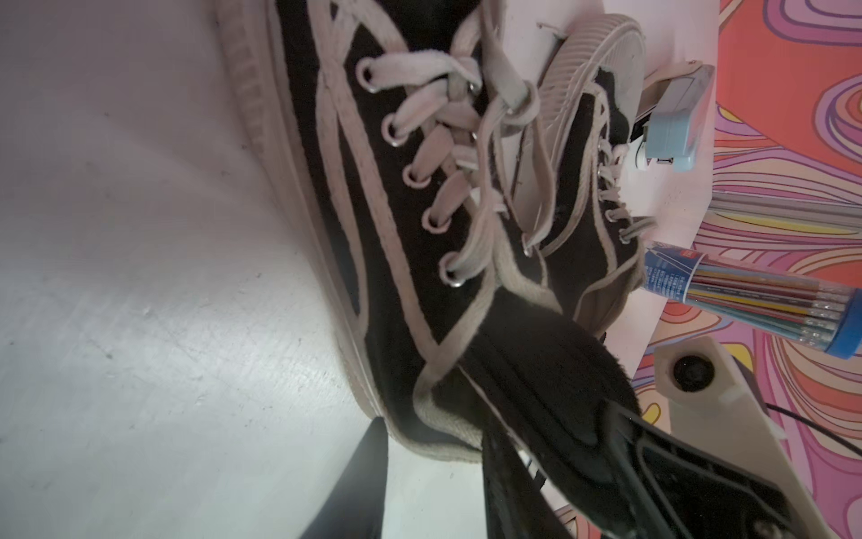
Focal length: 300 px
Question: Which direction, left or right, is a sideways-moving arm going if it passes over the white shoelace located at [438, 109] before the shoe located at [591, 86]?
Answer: right

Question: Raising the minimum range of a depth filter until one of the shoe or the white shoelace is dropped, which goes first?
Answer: the white shoelace

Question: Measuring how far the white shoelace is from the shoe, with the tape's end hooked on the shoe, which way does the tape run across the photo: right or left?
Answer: left

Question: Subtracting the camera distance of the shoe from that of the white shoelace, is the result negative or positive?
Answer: negative

